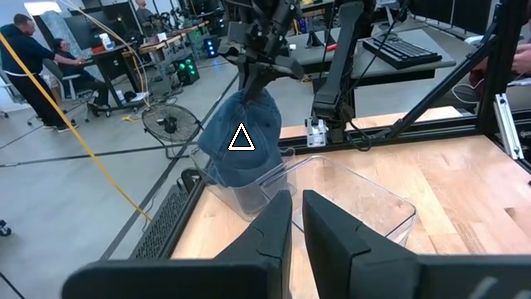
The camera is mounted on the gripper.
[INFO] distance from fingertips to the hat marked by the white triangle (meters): 0.420
